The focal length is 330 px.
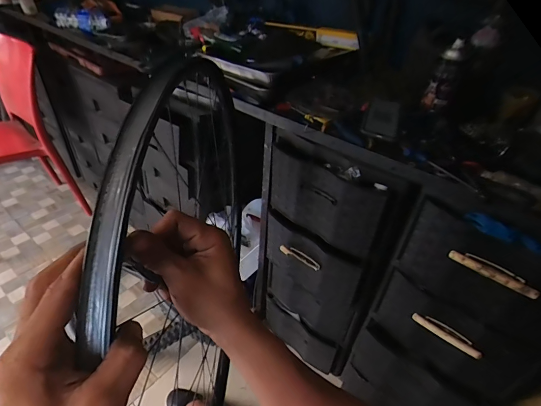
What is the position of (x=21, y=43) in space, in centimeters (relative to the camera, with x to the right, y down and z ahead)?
(-102.2, -65.5, 135.7)

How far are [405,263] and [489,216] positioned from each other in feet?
0.735

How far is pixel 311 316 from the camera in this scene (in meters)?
1.059

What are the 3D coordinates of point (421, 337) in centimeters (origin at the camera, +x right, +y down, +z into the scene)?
(35.9, 32.1, 78.6)

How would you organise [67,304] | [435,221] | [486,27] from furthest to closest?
1. [486,27]
2. [435,221]
3. [67,304]

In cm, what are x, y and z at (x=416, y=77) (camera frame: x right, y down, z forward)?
(34.8, -29.8, 78.6)

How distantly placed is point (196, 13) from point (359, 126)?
37.04 inches

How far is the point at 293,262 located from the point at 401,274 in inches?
11.24

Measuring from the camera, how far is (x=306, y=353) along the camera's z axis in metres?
1.138

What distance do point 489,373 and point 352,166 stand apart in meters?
0.540

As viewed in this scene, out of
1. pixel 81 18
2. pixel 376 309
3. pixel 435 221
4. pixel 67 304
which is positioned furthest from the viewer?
pixel 81 18

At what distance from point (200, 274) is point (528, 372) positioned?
2.570ft

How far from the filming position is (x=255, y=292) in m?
1.258

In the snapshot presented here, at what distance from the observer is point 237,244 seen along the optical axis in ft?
2.612

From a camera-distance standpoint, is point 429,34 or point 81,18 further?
point 81,18

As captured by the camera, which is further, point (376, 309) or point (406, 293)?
point (376, 309)

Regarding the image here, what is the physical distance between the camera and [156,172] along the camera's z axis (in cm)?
123.9

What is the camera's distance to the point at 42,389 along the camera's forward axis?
0.607 ft

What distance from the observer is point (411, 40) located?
821 millimetres

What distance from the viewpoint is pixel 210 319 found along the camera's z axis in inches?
11.18

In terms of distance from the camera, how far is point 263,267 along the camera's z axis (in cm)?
111.6

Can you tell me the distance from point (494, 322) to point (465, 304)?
0.180ft
